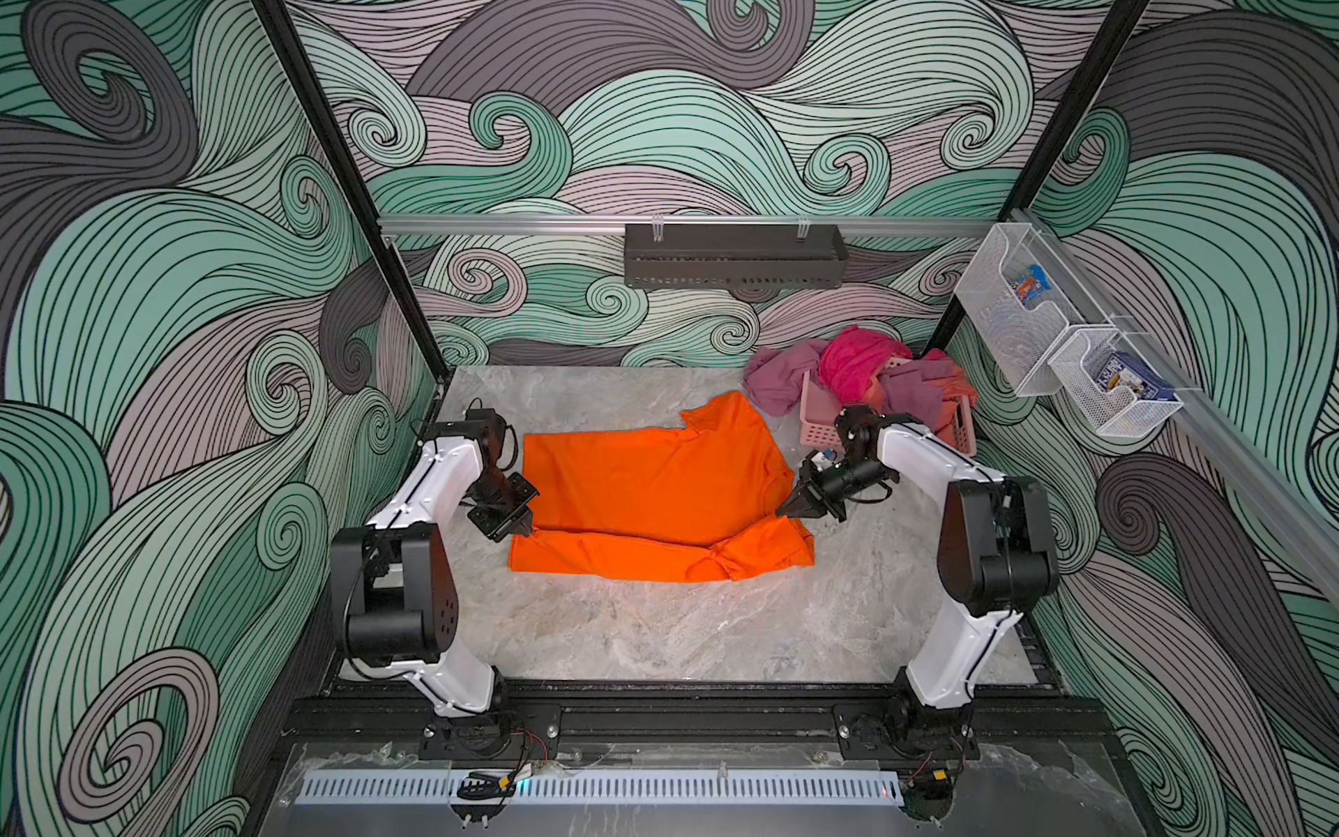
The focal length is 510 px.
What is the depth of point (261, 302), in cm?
71.8
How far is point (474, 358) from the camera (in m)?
1.253
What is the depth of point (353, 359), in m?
0.931
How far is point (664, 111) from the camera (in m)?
0.840
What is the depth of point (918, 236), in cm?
101.4
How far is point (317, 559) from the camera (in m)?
0.833
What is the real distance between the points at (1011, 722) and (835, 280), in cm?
75.5
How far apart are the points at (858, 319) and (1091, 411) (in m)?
0.542
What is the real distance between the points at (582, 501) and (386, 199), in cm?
67.9
